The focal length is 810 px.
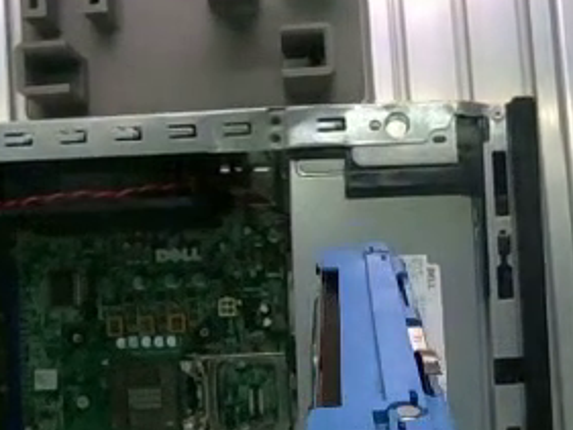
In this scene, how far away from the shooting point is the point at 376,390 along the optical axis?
157mm

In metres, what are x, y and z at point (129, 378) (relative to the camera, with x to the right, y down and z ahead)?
(-0.091, 0.095, 0.472)

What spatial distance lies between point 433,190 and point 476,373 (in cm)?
7.8

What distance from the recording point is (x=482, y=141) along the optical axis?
33.0 centimetres

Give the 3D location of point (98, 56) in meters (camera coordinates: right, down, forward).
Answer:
(-0.114, -0.096, 0.508)

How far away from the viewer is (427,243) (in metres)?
0.334

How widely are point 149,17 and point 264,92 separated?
84mm

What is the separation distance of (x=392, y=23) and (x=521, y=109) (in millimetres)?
204

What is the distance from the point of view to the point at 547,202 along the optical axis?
1.622ft

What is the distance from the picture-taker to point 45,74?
0.488m

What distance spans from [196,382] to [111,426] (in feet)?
0.188

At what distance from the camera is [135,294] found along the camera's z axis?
1.567ft

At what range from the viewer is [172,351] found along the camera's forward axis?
472mm

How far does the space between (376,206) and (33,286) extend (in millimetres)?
239

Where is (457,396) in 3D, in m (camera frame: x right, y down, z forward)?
(0.071, 0.075, 0.326)

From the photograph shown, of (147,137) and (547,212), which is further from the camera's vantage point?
(547,212)

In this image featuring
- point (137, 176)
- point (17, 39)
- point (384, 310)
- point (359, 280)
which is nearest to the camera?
point (384, 310)

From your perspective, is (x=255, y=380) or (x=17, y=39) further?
(x=17, y=39)

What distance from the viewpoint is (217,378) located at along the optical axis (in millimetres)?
467

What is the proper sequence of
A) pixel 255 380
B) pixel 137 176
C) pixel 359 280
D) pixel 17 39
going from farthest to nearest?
pixel 17 39
pixel 255 380
pixel 137 176
pixel 359 280

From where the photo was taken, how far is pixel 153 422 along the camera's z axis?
46.7 centimetres

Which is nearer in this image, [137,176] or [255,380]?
[137,176]

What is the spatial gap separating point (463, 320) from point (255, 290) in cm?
17.1
